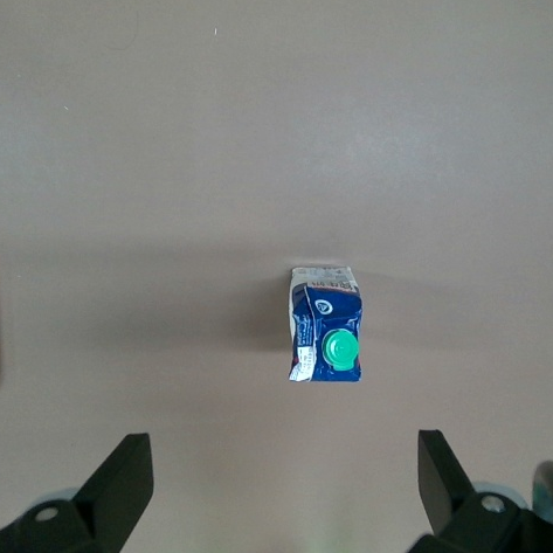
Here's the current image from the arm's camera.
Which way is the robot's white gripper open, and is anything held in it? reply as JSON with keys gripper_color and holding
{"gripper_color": "black, not white", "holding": "nothing"}
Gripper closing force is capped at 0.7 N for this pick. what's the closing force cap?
0.7 N
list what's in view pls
a small drink carton, two black gripper fingers
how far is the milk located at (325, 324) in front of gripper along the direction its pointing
The approach-axis offset between the TCP and the milk located at (325, 324) is 242 millimetres.
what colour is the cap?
The cap is green.
